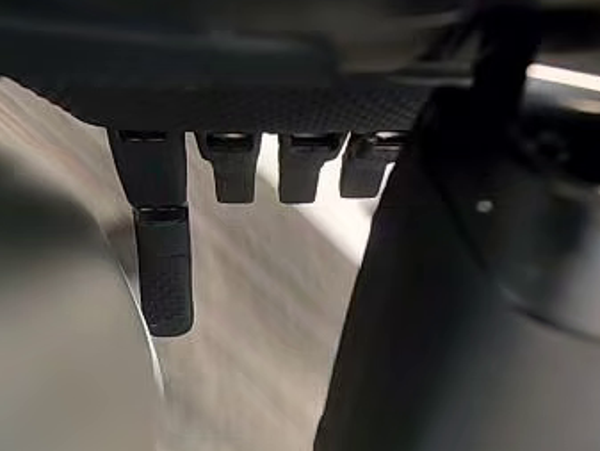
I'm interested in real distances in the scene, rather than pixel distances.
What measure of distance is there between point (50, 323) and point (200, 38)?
2.85 inches

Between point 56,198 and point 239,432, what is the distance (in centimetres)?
59.7

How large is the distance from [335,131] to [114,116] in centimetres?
3.4

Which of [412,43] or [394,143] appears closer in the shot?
[412,43]

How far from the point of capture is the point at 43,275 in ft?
0.318

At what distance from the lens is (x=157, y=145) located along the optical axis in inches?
4.35

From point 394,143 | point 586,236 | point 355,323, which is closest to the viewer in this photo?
point 586,236

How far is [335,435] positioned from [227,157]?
0.063 metres

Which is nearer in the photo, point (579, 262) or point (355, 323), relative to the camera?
point (579, 262)

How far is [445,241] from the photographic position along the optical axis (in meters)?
0.053

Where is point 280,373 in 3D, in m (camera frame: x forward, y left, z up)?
(0.663, 0.025, -0.189)

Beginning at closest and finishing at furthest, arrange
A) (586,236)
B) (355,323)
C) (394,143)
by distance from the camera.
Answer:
(586,236) < (355,323) < (394,143)

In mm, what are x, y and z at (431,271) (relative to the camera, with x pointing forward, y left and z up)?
(54, -13, -5)

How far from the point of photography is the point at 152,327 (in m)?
0.146

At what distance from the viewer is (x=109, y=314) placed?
0.117 m

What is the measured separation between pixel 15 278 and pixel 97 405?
39 millimetres

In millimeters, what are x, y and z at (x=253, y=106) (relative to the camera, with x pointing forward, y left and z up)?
(77, 7, 17)

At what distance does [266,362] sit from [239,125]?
1.985 ft

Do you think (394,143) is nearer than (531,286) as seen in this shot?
No

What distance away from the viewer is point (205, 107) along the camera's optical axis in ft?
0.258

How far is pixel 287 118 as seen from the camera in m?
0.080

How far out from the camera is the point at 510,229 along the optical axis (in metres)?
0.048

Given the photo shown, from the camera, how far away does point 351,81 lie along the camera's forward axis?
6.0cm
